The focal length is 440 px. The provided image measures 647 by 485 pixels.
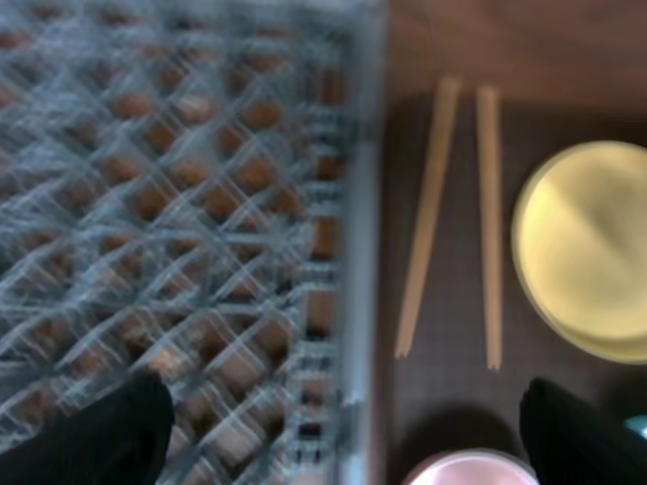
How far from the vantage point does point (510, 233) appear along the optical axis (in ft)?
1.205

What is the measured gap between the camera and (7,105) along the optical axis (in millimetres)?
361

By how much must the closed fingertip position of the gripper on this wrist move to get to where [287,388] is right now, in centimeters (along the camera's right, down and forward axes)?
(-3.1, 7.8, 24.1)

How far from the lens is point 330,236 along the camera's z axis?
358 millimetres

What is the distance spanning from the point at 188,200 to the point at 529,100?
318mm

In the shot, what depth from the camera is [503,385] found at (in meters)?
0.348

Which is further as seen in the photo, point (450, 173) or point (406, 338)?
point (450, 173)

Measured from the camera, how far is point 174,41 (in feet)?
1.232

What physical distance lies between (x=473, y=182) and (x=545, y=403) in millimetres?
318

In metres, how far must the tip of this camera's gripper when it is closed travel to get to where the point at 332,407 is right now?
0.258

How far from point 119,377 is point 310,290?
156 mm

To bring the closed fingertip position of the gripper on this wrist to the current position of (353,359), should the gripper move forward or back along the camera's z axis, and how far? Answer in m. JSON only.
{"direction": "forward", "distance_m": 0.160}

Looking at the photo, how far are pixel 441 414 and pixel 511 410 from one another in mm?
58

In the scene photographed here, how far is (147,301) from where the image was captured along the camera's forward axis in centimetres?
34.1

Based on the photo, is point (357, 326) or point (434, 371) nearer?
point (357, 326)

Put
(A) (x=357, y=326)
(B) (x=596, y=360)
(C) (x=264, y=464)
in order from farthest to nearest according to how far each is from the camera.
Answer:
1. (B) (x=596, y=360)
2. (C) (x=264, y=464)
3. (A) (x=357, y=326)

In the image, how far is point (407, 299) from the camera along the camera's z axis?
13.98 inches

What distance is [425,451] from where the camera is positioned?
33.6 centimetres

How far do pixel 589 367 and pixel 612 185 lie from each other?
0.163 metres

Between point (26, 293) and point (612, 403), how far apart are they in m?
0.473

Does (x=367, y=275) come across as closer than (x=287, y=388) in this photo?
Yes

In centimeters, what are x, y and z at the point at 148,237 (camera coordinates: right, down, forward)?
(-13.6, -0.4, 34.8)

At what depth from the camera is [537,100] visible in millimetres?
397

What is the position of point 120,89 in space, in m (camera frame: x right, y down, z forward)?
(-0.168, -0.127, 0.370)

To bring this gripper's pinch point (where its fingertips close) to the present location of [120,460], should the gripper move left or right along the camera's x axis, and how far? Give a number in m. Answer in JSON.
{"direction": "left", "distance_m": 0.041}

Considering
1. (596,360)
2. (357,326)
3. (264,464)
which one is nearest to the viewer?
(357,326)

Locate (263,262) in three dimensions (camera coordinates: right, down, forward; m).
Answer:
(-0.047, 0.015, 0.348)
